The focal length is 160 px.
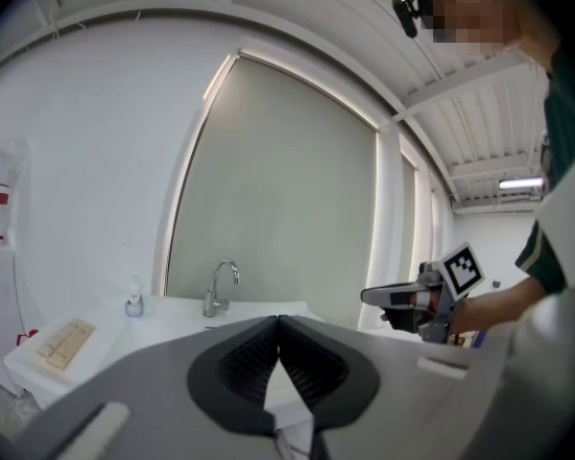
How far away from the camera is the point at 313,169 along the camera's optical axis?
1.08 meters

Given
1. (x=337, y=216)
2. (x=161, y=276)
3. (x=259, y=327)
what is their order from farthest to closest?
1. (x=337, y=216)
2. (x=161, y=276)
3. (x=259, y=327)

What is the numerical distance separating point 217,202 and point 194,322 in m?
0.58

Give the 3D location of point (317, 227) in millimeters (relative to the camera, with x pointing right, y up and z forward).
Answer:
(207, 15, 1071)

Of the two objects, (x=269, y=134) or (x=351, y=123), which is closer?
(x=269, y=134)

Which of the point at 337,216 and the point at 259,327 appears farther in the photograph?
the point at 337,216

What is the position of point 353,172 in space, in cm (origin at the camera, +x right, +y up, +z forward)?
(57.0, 49.8, 129.4)

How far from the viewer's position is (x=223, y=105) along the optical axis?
0.80m

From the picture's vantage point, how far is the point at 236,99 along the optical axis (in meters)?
0.84

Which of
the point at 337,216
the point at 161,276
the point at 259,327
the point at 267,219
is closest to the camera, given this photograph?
the point at 259,327

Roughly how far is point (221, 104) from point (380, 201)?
1.54 meters

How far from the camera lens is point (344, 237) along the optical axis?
1204 millimetres

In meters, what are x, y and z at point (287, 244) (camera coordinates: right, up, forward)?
(0.001, -0.089, 0.951)

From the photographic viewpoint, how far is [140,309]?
37.3 cm

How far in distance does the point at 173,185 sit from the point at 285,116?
877mm

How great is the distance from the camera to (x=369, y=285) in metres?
1.35

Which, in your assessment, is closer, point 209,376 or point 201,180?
point 209,376

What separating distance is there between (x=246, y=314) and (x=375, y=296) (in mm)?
577

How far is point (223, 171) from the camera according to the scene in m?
0.79

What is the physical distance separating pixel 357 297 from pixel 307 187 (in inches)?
41.14

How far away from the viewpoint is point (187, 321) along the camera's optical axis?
45.8cm

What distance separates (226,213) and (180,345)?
0.79 meters

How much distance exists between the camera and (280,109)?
980mm
